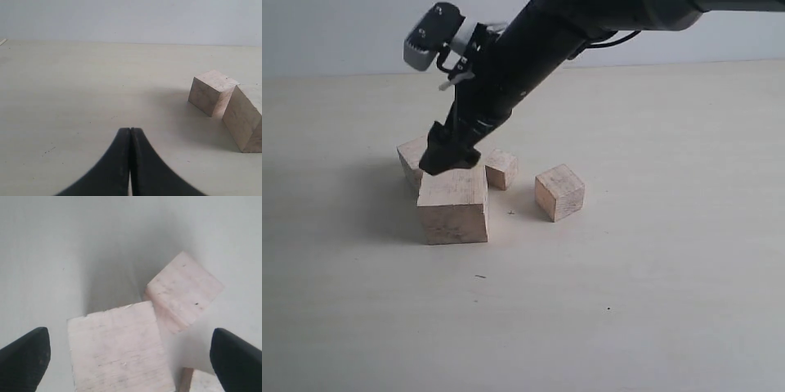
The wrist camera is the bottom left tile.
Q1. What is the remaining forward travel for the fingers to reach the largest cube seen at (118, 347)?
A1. 44 millimeters.

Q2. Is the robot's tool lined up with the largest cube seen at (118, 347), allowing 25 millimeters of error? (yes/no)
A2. No.

